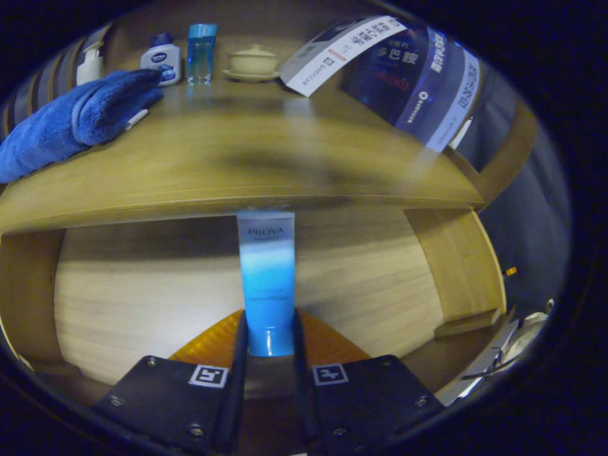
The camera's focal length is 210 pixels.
distance from camera to pixel (372, 306) ... 20 cm.
est. distance pixel (443, 280) to pixel (302, 215) ... 22 cm.
sensor-to-pixel (106, 212) distance ... 7 cm.
lens-to-pixel (443, 280) distance ... 23 cm.
depth of pixel (154, 339) ... 13 cm.
pixel (154, 339)–pixel (416, 299) distance ... 29 cm.
